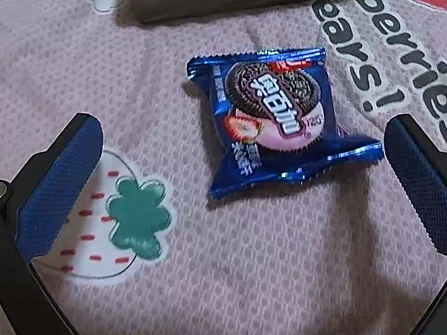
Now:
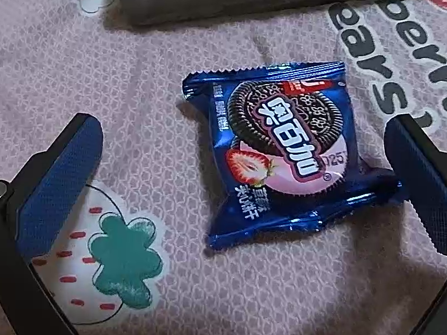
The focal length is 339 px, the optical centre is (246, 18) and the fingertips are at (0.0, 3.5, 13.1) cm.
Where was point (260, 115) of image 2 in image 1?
[252, 88]
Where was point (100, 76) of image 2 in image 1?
[115, 64]
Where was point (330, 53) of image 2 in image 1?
[313, 41]
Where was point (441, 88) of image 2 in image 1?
[411, 69]
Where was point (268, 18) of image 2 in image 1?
[260, 13]
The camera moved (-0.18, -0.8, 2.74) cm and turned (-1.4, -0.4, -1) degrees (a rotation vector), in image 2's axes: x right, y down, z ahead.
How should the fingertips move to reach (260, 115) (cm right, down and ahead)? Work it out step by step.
In image 1: (252, 88)
Lens distortion: small
With the camera's turn undone = (252, 88) rotated by (1.4, 0.4, 1) degrees = (253, 80)
Disparity in y = 80 − 115 = -35 px
Pixels from centre = 80 − 18 = 62 px
Depth = (focal length × move down − pixels from centre × move ahead) / disparity = (339 × (-0.8) − 62 × 2.74) / (-35) = (-271.2 − 169.88) / (-35) = -441.08 / (-35) = 12.6 cm
Right of the camera = (x − centre x) × depth / focal length = (260 − 246) × 12.6 / 339 = 0.5 cm
Down from the camera = (y − centre y) × depth / focal length = (115 − 18) × 12.6 / 339 = 3.6 cm
From the fingertips = (right, down, depth) − fingertips = (0.5, 3.6, 12.6) − (0.0, 3.5, 13.1) = (0.5, 0.1, -0.5) cm
If I closed now, would that point be between the fingertips? yes
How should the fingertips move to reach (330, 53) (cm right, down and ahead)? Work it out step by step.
In image 1: (313, 41)
Lens distortion: small
With the camera's turn undone = (313, 41) rotated by (1.4, 0.4, 1) degrees = (315, 34)
Disparity in y = 34 − 53 = -19 px
Pixels from centre = 34 − 18 = 16 px
Depth = (focal length × move down − pixels from centre × move ahead) / disparity = (339 × (-0.8) − 16 × 2.74) / (-19) = (-271.2 − 43.84) / (-19) = -315.04 / (-19) = 16.6 cm
Right of the camera = (x − centre x) × depth / focal length = (330 − 246) × 16.6 / 339 = 4.1 cm
Down from the camera = (y − centre y) × depth / focal length = (53 − 18) × 16.6 / 339 = 1.7 cm
From the fingertips = (right, down, depth) − fingertips = (4.1, 1.7, 16.6) − (0.0, 3.5, 13.1) = (4.1, -1.8, 3.5) cm
If I closed now, would that point be between the fingertips? no
